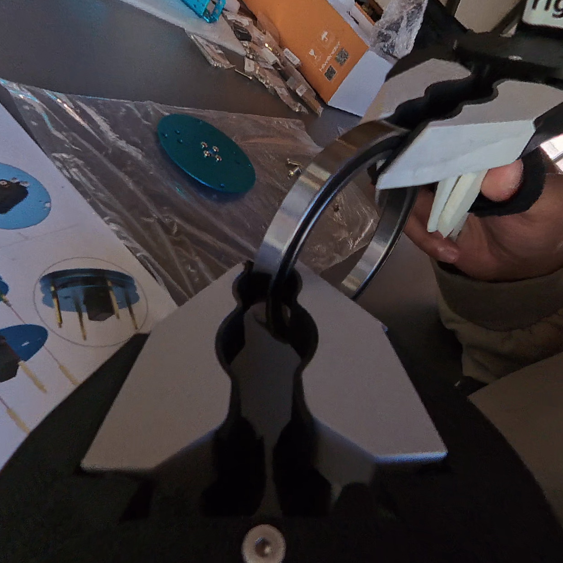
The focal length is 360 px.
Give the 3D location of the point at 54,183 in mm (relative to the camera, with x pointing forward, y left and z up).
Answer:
(183, 116, 49)

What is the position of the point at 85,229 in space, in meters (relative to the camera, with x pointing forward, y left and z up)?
(0.179, 0.098, 0.025)

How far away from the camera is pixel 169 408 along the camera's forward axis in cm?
7.3

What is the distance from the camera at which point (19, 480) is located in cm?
5.9

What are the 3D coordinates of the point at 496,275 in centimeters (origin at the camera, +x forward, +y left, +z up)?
(27.3, -15.7, 0.4)

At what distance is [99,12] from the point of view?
30.6 centimetres

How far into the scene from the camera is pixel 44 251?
0.159 m

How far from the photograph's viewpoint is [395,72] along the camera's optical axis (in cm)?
17.3

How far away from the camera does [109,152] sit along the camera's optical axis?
21.8cm

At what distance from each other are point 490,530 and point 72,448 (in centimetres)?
7.1

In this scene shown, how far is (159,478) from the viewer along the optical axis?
0.061 m

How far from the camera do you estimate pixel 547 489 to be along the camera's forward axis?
0.677ft

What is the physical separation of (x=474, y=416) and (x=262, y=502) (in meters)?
0.117

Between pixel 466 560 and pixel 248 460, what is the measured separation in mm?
128

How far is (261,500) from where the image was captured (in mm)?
155
